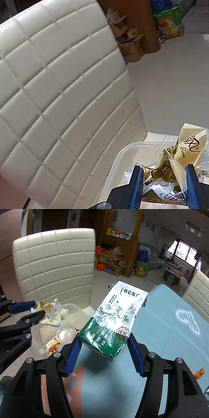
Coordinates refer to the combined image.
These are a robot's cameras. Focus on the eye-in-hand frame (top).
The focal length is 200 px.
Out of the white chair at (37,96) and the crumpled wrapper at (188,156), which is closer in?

The crumpled wrapper.

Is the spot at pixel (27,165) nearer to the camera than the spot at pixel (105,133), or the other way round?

The spot at pixel (27,165).

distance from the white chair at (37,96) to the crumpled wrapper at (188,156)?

Around 30.2 cm.

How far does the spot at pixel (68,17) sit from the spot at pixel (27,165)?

Around 29.7 cm.

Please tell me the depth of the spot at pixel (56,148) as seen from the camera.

Around 37.5 cm.

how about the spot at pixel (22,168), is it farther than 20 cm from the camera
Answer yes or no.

Yes.

